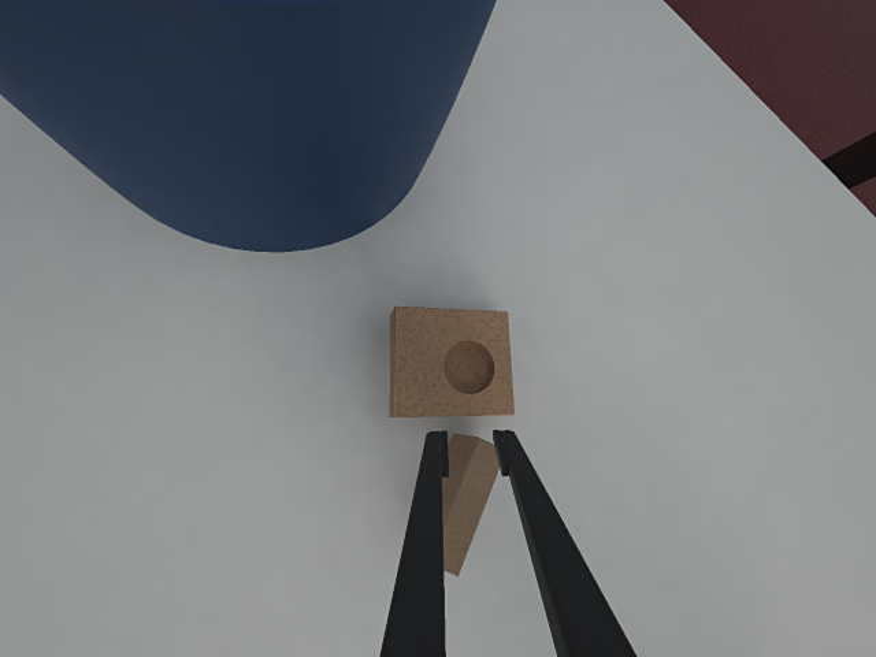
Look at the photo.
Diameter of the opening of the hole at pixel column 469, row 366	29 millimetres
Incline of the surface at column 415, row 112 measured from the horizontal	88°
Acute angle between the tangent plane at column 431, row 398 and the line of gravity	90°
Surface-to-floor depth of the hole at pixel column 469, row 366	11 millimetres
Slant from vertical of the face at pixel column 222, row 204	4°
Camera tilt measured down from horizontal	71°
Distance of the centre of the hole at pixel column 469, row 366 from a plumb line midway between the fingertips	41 millimetres
